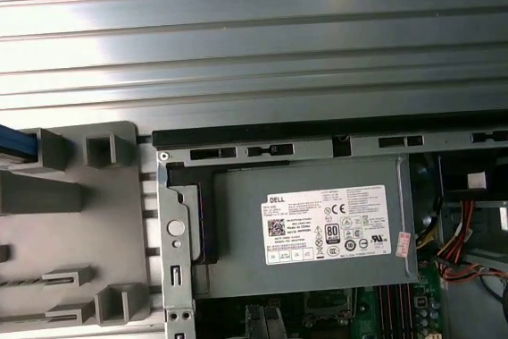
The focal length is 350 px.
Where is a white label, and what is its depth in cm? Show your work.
Location: (342, 223)
Opposite edges: (263, 230), (387, 219)
Size in pixels = sqrt((387 - 263)^2 + (230 - 219)^2) = 124 px
Real size ≈ 7.6 cm
Distance = focal length * real size / size in pixels = 350 * 7.6 / 124 = 21.5 cm
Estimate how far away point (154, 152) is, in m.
0.374
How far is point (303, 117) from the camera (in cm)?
37.7
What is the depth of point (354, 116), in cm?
37.7
